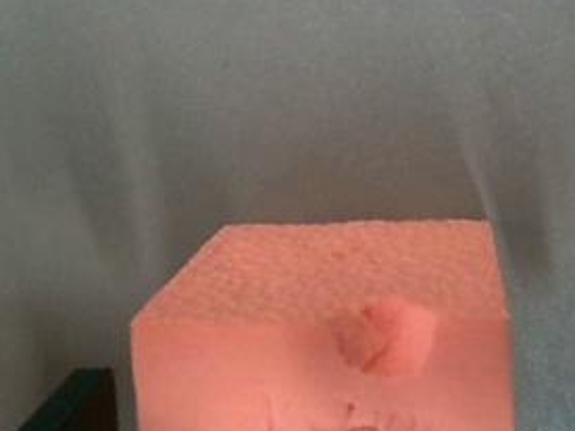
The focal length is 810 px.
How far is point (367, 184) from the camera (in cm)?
18.3
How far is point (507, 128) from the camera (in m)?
0.181
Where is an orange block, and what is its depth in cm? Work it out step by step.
Position in the image: (326, 386)
Opposite edges: (140, 422), (511, 414)
Size in the image = √((511 - 140)² + (422 - 414)²) = 371 px
Physical size ≈ 6.0 cm
Depth = focal length × physical size / size in the image = 810 × 6.0 / 371 = 13.1 cm
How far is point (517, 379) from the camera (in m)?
0.188
